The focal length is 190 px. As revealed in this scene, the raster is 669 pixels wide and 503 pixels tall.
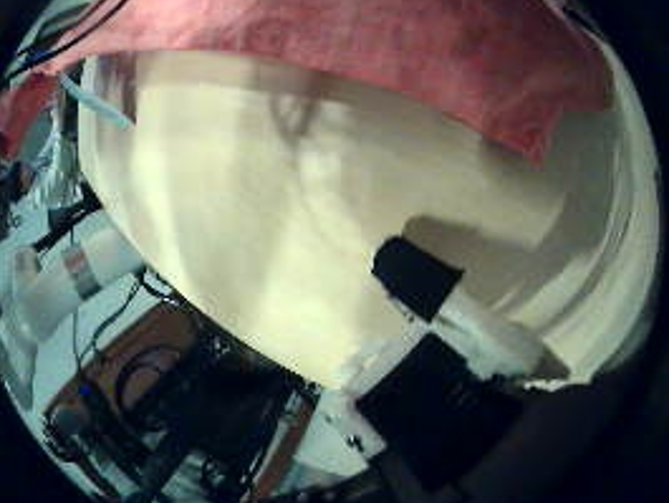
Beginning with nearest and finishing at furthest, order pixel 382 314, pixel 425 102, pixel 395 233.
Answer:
1. pixel 425 102
2. pixel 395 233
3. pixel 382 314

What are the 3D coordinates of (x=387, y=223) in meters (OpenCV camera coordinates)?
(0.020, -0.010, 0.071)

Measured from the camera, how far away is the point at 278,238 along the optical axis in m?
0.090

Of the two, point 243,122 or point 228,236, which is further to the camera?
point 228,236

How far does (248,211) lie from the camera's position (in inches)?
3.42

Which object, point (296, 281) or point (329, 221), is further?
point (296, 281)

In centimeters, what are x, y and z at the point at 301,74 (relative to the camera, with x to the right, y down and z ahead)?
(-1.0, -6.3, 5.0)

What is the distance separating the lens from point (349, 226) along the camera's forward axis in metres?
0.076

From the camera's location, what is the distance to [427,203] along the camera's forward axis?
6.3 cm

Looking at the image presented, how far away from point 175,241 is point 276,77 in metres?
0.147

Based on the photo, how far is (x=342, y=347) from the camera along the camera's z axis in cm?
12.0

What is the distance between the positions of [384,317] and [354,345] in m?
0.034

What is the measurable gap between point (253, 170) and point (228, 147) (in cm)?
1.8

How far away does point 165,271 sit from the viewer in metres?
0.166

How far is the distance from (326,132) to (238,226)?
0.220 ft

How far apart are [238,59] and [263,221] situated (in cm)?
7.7

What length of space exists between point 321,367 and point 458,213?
14.7 centimetres

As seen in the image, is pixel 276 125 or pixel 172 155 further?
pixel 172 155

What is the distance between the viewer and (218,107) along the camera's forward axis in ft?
0.204

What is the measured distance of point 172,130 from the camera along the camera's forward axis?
7.4 cm

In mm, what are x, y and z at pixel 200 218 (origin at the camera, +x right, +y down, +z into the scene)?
(-84, -19, 101)

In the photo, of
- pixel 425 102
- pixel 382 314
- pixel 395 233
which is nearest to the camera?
pixel 425 102

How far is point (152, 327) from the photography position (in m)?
0.963
